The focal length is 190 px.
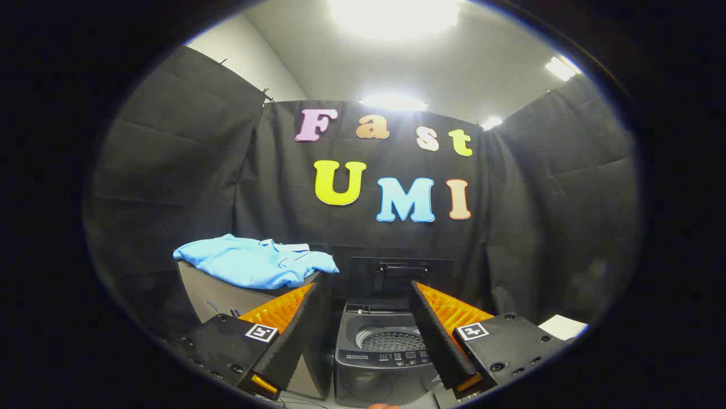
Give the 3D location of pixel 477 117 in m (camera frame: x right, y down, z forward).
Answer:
(1.971, -1.780, 2.460)

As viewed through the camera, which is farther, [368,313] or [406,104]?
[406,104]

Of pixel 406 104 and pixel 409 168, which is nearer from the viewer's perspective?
pixel 409 168

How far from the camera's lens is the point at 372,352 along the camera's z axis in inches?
12.58

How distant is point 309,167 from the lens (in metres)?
1.149

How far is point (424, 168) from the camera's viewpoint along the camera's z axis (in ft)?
3.793

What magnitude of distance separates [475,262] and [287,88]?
304.0 centimetres

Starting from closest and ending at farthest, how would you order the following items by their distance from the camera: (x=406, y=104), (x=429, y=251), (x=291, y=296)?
(x=291, y=296), (x=429, y=251), (x=406, y=104)

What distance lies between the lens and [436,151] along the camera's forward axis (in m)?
1.180

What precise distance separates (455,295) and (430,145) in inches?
47.11

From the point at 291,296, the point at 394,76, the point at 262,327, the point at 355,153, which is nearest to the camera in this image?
the point at 262,327

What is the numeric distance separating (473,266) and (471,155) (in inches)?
36.01

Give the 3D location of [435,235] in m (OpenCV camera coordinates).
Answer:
(0.450, 0.213, 1.077)

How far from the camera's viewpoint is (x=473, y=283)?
3.346 ft

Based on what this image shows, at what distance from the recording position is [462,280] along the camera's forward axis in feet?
3.370

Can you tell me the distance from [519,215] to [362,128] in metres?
1.237

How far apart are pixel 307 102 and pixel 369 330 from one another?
5.323ft

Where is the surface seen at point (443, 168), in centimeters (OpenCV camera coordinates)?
(54.1, -28.5, 115.3)

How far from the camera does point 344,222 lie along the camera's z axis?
1114 mm

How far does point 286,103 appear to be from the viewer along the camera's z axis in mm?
1162

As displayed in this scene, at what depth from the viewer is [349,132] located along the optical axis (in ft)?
3.966

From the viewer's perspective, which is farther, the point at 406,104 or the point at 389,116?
the point at 406,104

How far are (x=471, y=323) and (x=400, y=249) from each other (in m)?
1.041
